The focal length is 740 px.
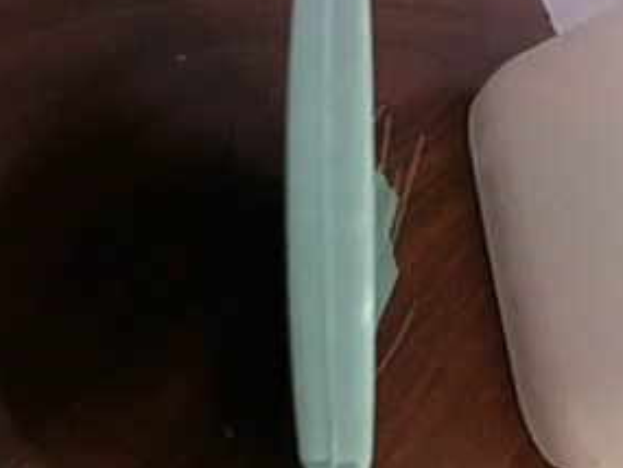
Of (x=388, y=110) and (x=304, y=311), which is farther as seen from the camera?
(x=388, y=110)

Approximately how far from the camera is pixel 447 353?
229 mm

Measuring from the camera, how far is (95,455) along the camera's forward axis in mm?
131

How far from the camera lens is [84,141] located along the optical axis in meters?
0.149

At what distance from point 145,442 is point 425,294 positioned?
114mm

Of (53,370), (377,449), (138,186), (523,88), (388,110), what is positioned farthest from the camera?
(523,88)

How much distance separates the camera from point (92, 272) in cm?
14.2

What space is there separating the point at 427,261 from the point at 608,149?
0.073 meters

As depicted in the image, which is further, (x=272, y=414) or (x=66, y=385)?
(x=272, y=414)

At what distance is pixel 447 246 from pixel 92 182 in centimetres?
13.5

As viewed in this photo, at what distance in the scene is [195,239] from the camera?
16.5 centimetres

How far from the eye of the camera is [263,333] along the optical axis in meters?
0.172

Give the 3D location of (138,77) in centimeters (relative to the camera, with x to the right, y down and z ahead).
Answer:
(-4.0, -3.6, 16.5)

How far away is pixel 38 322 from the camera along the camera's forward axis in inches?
5.12

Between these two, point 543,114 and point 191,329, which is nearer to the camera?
point 191,329

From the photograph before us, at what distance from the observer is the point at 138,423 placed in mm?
140

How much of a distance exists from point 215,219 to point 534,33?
0.278m

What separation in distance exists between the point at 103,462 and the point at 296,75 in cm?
8.6

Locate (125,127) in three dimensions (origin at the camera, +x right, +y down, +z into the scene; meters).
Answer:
(-0.041, -0.023, 0.158)

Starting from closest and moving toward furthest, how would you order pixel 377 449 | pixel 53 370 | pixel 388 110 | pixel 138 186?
pixel 53 370 → pixel 138 186 → pixel 377 449 → pixel 388 110

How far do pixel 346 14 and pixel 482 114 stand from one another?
197mm

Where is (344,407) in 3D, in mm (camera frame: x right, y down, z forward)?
(4, 21, 87)

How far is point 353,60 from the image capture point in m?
0.087
